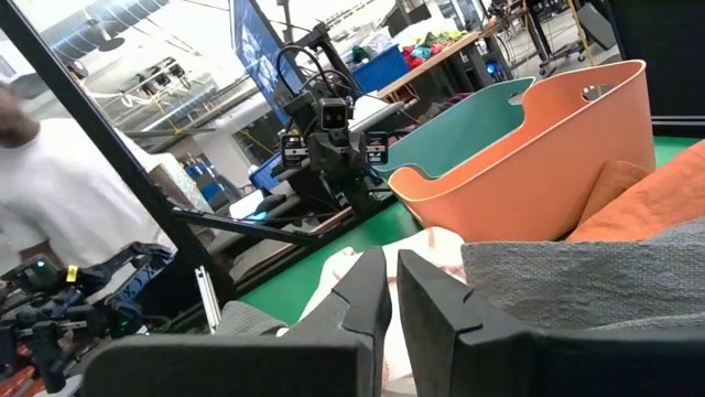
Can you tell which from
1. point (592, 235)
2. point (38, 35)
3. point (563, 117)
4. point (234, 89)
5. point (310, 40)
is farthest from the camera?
point (234, 89)

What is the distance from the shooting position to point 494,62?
4.25 metres

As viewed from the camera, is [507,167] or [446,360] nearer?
[446,360]

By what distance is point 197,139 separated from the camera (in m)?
4.81

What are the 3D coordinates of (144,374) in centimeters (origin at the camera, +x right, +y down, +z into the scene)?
(-2.1, 1.7, 3.4)

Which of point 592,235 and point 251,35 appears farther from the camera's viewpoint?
point 251,35

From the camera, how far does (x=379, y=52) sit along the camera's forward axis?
3.05m

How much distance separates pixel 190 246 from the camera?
739mm

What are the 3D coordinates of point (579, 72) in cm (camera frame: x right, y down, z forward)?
(28.0, -16.0, 44.2)

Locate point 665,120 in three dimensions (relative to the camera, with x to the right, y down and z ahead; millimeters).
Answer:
(384, -98, 437)

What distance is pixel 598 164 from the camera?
1.185 feet

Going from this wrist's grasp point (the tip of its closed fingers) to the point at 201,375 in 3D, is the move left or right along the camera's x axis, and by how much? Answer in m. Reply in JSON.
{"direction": "left", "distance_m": 0.026}

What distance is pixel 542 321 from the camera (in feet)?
0.72

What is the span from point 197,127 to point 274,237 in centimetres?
458.8

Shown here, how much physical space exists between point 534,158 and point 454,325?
32.4cm

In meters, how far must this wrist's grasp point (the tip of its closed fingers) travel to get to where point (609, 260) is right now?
0.18

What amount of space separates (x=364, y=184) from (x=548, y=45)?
4.72 metres

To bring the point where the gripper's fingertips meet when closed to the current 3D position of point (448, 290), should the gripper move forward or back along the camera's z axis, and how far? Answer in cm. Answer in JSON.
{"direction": "back", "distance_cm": 3.4}

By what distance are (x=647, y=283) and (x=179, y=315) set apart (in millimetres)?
865

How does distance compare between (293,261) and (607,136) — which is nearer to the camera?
(607,136)

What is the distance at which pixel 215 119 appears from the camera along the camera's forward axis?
15.766 feet

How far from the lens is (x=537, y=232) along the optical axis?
369mm

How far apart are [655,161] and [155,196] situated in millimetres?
798

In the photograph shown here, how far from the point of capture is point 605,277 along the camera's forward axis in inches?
8.30

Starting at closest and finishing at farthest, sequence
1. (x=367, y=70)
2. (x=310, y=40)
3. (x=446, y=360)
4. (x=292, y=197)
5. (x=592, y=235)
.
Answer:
(x=446, y=360)
(x=592, y=235)
(x=292, y=197)
(x=310, y=40)
(x=367, y=70)

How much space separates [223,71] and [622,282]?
17.026 ft

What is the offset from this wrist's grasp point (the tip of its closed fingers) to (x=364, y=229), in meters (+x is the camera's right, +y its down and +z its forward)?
(0.004, 0.044, 0.627)
